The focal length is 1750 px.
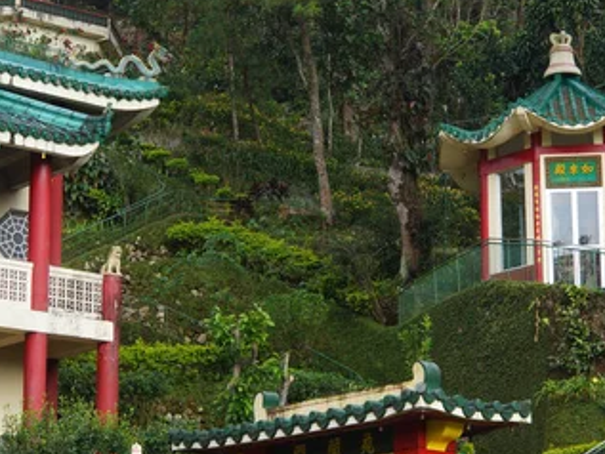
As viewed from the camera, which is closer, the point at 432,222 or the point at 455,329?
the point at 455,329

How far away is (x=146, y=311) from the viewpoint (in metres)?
34.2

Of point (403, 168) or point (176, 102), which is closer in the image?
point (403, 168)

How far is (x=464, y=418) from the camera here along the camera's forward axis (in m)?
17.3

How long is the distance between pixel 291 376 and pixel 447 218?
9989 mm

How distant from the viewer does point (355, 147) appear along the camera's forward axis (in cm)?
4918

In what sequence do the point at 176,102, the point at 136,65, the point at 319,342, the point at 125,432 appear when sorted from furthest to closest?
the point at 176,102 > the point at 319,342 > the point at 136,65 > the point at 125,432

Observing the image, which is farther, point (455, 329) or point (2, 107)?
point (455, 329)

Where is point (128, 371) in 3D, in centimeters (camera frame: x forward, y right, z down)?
(3091, -304, 253)

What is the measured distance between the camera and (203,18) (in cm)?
4588

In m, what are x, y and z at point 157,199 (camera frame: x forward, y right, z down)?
(40.32, -3.31, -0.63)

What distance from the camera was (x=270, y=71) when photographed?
4634 cm

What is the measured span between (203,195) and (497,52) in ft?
25.7

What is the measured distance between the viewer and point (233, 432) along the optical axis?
19.0m

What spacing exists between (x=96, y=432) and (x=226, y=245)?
47.4 feet

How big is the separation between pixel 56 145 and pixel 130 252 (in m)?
11.3

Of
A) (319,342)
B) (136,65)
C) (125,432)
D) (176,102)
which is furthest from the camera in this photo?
(176,102)

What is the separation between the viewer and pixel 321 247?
126 feet

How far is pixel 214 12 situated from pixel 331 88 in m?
3.66

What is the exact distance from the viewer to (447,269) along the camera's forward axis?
33.3 metres

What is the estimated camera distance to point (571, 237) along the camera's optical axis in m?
32.4

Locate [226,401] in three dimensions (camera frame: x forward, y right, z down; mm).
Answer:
(28248, -1225, 2806)

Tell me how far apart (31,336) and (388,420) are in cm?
940
